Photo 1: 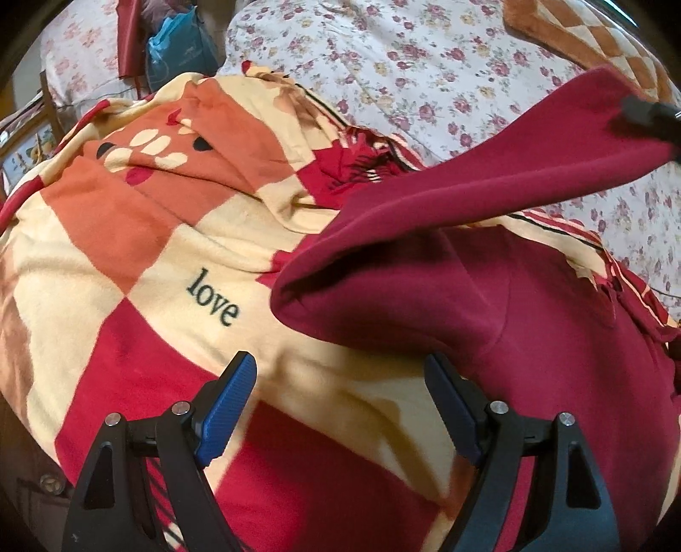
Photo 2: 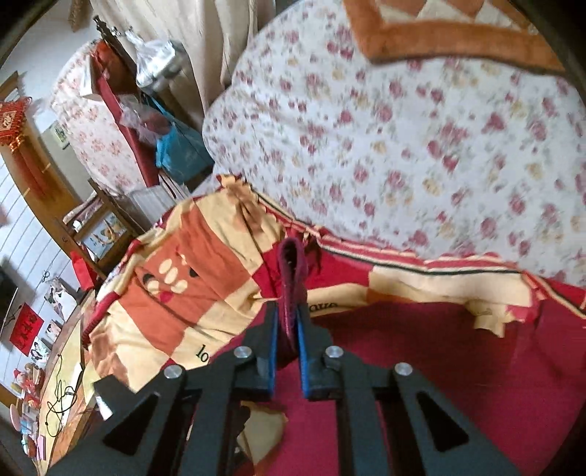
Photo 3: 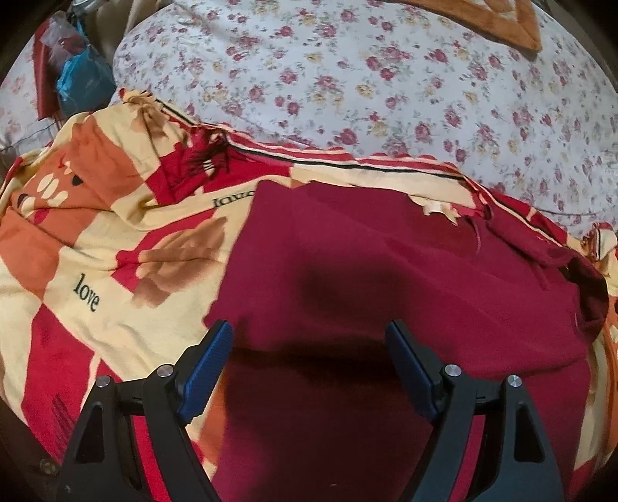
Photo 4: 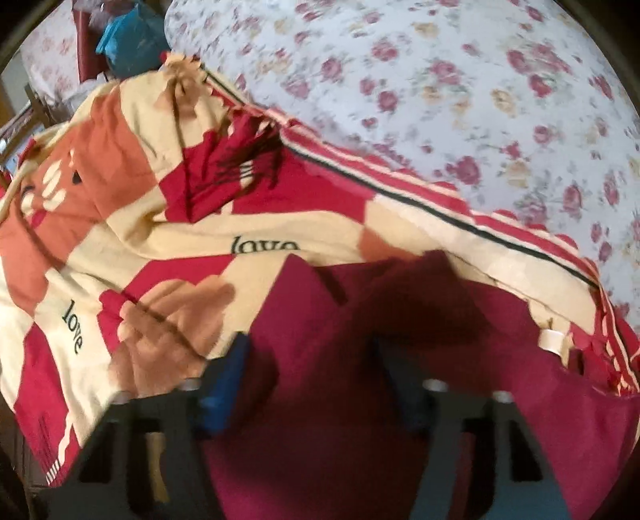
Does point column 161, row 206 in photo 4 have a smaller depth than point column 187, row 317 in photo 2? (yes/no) Yes
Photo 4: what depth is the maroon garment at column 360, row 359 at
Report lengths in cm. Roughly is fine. 10
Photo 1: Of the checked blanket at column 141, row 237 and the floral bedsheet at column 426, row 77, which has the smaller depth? checked blanket
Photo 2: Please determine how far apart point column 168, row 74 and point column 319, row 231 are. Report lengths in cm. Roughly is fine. 94
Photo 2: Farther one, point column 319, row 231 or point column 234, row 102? point column 234, row 102
